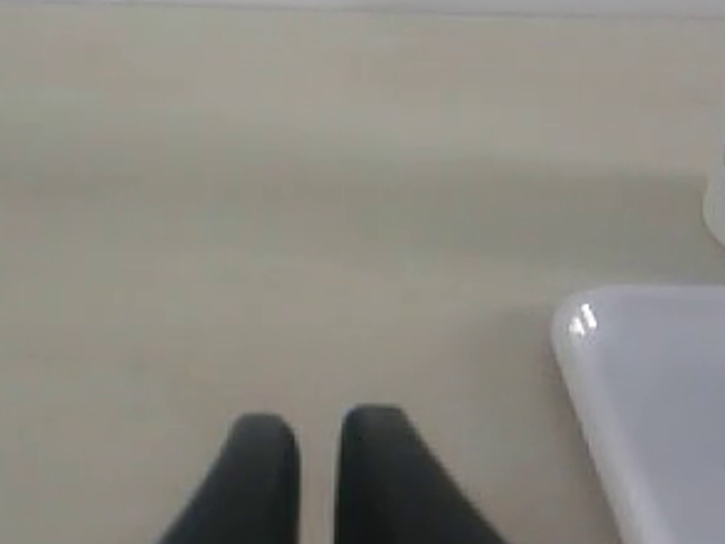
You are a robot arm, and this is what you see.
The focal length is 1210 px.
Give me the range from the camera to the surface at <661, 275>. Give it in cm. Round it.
The camera is 48 cm from the surface at <661, 275>.

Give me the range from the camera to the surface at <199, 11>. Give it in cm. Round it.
The camera is 67 cm from the surface at <199, 11>.

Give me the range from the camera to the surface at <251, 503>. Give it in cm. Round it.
The camera is 10 cm from the surface at <251, 503>.

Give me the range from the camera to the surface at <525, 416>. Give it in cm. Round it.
The camera is 41 cm from the surface at <525, 416>.

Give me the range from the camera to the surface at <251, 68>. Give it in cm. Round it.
The camera is 62 cm from the surface at <251, 68>.

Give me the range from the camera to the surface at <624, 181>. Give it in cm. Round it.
The camera is 54 cm from the surface at <624, 181>.

